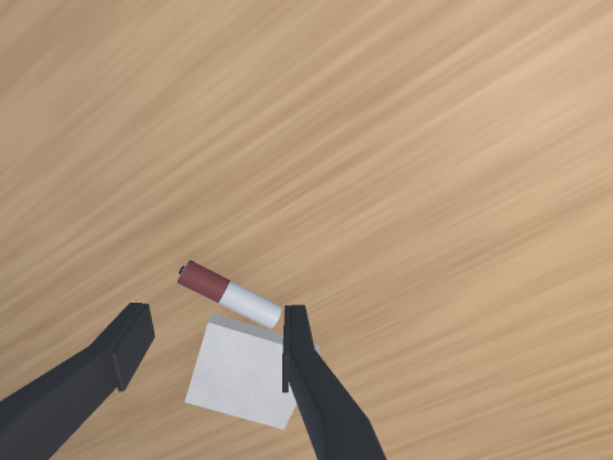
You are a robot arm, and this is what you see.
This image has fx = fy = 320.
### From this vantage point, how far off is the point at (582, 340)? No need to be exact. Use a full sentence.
In this image, the depth of the point at (582, 340) is roughly 0.15 m.

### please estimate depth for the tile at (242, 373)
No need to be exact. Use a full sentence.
In this image, the depth of the tile at (242, 373) is roughly 0.15 m.

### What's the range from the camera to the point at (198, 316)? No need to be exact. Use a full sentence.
The point at (198, 316) is at a depth of 0.15 m.

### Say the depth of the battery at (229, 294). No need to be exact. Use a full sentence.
The range from the camera to the battery at (229, 294) is 0.13 m.

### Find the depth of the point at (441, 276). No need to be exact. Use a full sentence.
The camera depth at the point at (441, 276) is 0.14 m.

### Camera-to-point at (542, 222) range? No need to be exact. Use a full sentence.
The z-distance from the camera to the point at (542, 222) is 0.13 m.

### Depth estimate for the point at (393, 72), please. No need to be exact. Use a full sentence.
The range from the camera to the point at (393, 72) is 0.11 m.

